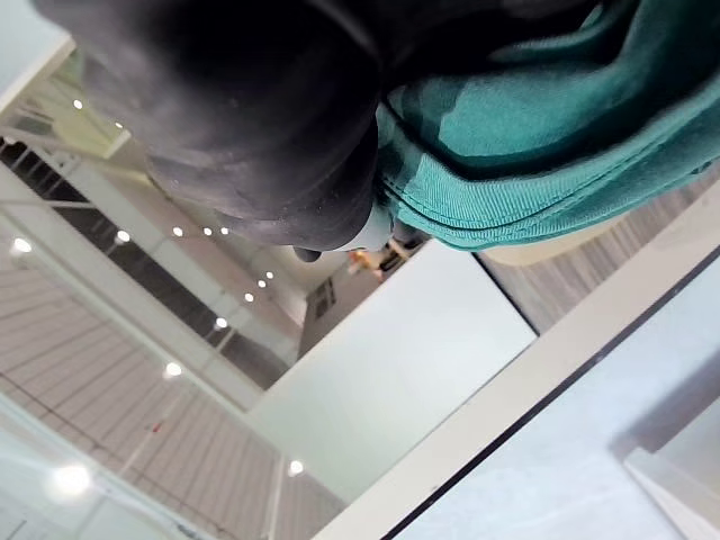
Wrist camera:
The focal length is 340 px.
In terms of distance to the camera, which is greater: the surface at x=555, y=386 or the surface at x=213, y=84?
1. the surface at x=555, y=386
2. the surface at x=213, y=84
1.
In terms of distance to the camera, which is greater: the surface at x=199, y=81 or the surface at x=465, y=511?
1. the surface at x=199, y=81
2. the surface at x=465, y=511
2.
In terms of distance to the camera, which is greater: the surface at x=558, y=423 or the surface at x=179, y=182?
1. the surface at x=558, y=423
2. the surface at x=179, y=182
1.
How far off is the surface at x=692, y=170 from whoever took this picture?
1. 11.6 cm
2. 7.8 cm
2.
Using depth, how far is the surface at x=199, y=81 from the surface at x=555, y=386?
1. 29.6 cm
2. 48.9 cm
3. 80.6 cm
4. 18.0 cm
2.
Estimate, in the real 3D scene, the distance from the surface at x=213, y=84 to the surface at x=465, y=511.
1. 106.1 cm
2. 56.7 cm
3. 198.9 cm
2.
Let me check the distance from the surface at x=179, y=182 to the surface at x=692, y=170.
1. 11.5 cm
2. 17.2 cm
1.
